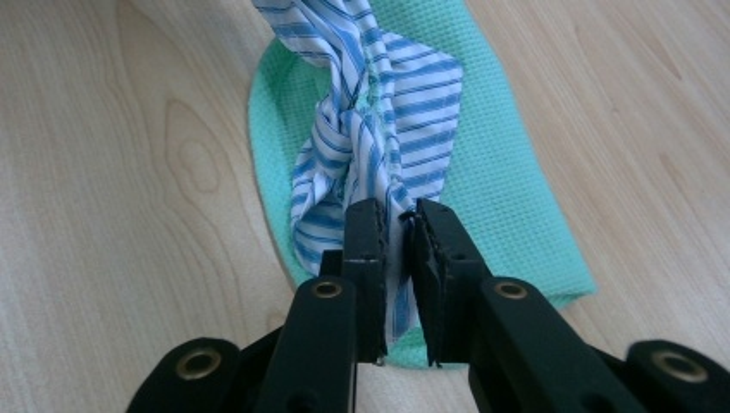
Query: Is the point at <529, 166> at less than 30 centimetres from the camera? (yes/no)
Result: Yes
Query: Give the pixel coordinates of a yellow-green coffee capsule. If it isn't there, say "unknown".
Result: unknown
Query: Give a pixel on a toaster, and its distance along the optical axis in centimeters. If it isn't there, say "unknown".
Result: unknown
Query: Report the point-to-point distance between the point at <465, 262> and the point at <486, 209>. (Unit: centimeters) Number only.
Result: 9.2
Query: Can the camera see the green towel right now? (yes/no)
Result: Yes
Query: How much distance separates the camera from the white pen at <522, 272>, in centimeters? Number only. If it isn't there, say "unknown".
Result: unknown
